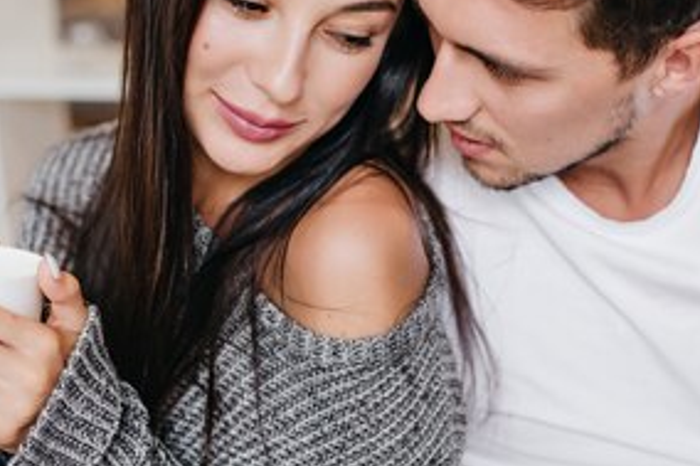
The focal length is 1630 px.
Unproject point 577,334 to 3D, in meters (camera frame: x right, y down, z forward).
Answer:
(0.18, 0.08, 1.29)

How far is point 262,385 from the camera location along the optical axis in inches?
44.8

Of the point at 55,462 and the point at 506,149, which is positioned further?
the point at 506,149

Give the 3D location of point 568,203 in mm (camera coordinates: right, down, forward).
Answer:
(172, -23, 1273)

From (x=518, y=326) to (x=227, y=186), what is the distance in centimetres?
26

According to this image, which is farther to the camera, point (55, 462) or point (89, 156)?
point (89, 156)

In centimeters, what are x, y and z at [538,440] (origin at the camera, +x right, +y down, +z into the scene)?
(15, 17, 131)

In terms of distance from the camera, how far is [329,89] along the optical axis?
1.20m

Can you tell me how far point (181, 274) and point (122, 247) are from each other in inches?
2.0

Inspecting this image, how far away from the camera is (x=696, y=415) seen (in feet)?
4.30

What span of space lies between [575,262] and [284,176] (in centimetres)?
24

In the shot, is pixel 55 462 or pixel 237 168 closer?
pixel 55 462

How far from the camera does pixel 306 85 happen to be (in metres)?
1.19

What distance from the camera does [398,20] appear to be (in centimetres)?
125

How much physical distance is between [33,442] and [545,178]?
471mm

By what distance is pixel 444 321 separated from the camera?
1.28 m

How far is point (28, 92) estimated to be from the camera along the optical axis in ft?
10.5

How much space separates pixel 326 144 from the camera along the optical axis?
1.27m

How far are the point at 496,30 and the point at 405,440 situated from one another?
0.30m

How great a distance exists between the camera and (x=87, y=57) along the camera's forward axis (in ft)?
10.9

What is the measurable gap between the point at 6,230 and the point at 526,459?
192 centimetres
